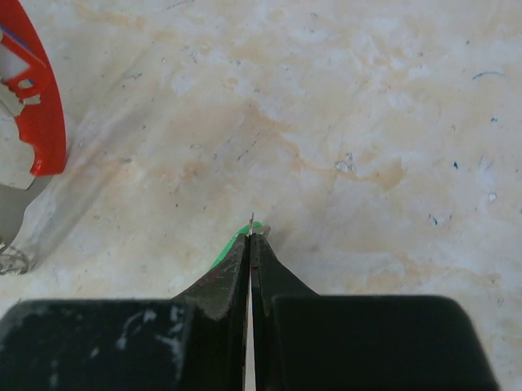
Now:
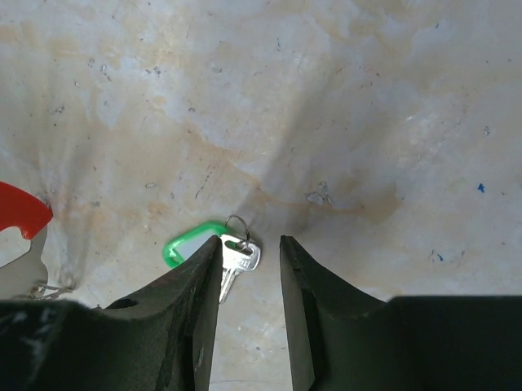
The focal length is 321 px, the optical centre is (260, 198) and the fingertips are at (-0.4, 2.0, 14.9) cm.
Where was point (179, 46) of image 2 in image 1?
[261, 50]
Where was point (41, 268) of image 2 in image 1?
[18, 221]
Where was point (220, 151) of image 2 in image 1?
[272, 122]
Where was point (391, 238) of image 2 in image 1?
[399, 203]
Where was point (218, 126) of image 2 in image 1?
[275, 104]
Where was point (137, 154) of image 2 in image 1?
[194, 118]
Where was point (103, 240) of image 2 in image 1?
[112, 201]
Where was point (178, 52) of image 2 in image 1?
[258, 54]
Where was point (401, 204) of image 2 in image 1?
[405, 174]
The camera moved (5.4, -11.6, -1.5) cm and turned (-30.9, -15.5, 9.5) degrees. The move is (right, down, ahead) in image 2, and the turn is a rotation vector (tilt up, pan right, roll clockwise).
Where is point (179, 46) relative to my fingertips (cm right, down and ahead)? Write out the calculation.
Same point in image 1: (261, 50)
Lens distortion: small
With the camera's turn undone = (261, 50) rotated by (30.9, 15.5, -9.5) degrees = (318, -292)
Disparity in y = -292 - 46 = -338 px
Pixels from centre = -292 - 198 = -490 px
Depth = (focal length · move down - pixels from centre · move ahead) / disparity = (321 · (-11.6) - (-490) · (-1.5)) / (-338) = (-3723.6 - 735) / (-338) = -4458.6 / (-338) = 13.2 cm
Right of the camera = (x - centre x) · depth / focal length = (179 - 260) · 13.2 / 321 = -3.3 cm
Down from the camera = (y - centre y) · depth / focal length = (46 - 198) · 13.2 / 321 = -6.3 cm
Offset = (right, down, depth) - fingertips = (-3.3, -6.3, 13.2) - (-0.4, 2.0, 14.9) = (-2.9, -8.3, -1.7) cm
Would the fingertips close on that exact spot? no
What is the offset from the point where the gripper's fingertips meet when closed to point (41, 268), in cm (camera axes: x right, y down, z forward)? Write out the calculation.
Same point in image 1: (18, 221)
Lens distortion: small
With the camera's turn undone = (18, 221) rotated by (30.9, 15.5, -9.5) degrees = (114, 79)
Disparity in y = 79 - 268 = -189 px
Pixels from centre = 79 - 198 = -119 px
Depth = (focal length · move down - pixels from centre · move ahead) / disparity = (321 · (-11.6) - (-119) · (-1.5)) / (-189) = (-3723.6 - 178.5) / (-189) = -3902.1 / (-189) = 20.6 cm
Right of the camera ≈ -14.3 cm
Down from the camera ≈ 4.6 cm
Offset = (right, down, depth) - fingertips = (-14.3, 4.6, 20.6) - (-0.4, 2.0, 14.9) = (-13.9, 2.6, 5.7) cm
Would the fingertips close on that exact spot? no
